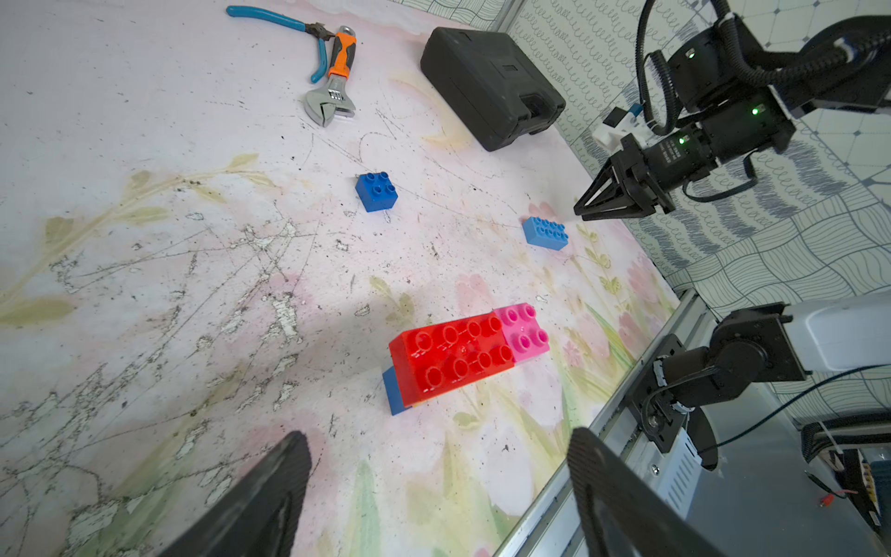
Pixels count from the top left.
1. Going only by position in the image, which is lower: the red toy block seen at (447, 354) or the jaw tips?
In the image, the jaw tips appear lower than the red toy block seen at (447, 354).
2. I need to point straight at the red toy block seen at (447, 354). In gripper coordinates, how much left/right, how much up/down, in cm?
The alignment correction needed for the red toy block seen at (447, 354) in the gripper frame is 0.4 cm to the right and 2.0 cm down.
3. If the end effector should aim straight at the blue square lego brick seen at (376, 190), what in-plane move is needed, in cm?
You'd go 6.4 cm to the left and 1.3 cm up.
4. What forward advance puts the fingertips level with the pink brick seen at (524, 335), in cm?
I'd say 8.5 cm.
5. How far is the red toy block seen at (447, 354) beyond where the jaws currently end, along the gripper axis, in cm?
Something like 6.2 cm.
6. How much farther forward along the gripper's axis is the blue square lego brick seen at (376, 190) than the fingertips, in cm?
About 25.7 cm along the axis.
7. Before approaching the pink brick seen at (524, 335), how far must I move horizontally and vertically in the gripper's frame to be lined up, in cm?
Aligning the claw with the pink brick seen at (524, 335) in the gripper's frame takes 5.0 cm to the right and 2.6 cm down.
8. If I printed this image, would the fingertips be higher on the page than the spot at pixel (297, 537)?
Yes.
